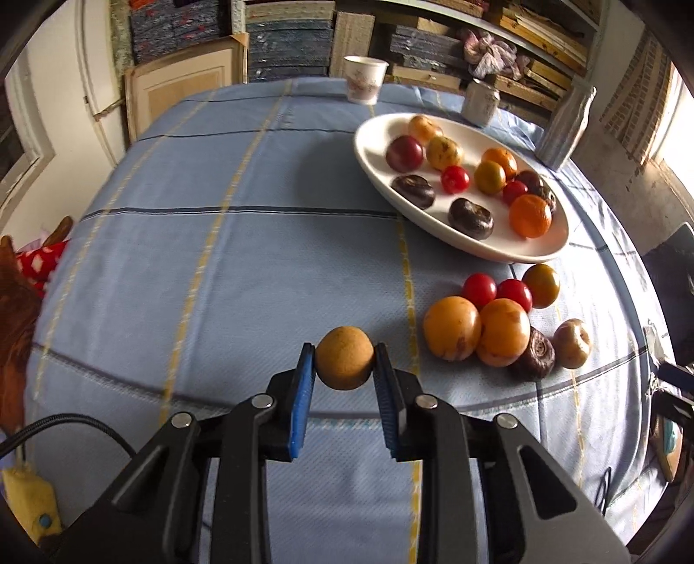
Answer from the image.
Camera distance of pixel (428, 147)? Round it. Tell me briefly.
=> Around 25 centimetres.
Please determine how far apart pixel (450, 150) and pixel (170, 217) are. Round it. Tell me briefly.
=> Looks like 28 centimetres.
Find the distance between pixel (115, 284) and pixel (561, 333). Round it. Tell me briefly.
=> Roughly 37 centimetres in a straight line.
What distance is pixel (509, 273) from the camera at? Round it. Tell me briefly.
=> Estimated at 21 centimetres.
